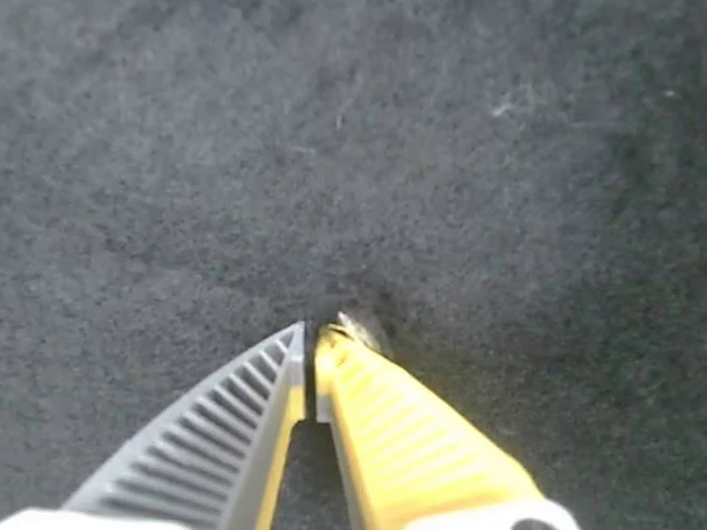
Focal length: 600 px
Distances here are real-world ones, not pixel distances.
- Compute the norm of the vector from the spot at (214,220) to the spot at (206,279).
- ~0.012 m
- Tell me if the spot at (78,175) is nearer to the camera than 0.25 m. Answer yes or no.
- yes
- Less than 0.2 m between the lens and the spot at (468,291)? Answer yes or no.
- yes
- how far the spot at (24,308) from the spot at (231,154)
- ~0.050 m
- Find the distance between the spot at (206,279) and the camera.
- ~0.109 m
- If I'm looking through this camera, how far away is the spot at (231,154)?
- ~0.101 m
